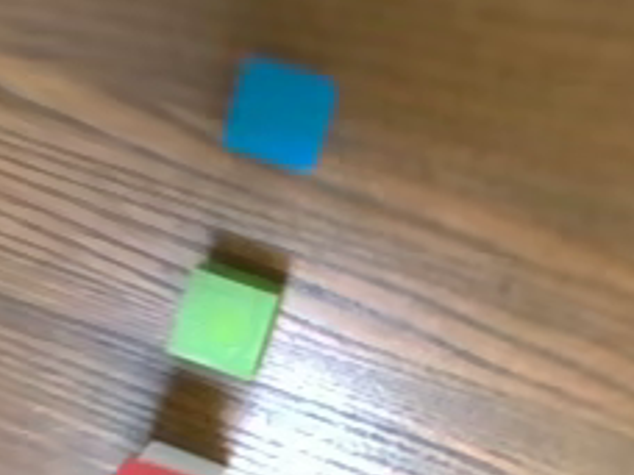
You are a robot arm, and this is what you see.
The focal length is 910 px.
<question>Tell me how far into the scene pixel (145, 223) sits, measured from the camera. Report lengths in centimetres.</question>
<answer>28.0 cm</answer>
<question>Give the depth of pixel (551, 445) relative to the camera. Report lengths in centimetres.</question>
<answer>28.0 cm</answer>
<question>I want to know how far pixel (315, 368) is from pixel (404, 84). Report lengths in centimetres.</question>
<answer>9.0 cm</answer>
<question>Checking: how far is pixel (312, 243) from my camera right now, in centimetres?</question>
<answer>27.9 cm</answer>
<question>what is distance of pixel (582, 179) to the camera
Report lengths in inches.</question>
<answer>11.0 in</answer>
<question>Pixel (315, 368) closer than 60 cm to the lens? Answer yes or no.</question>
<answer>yes</answer>
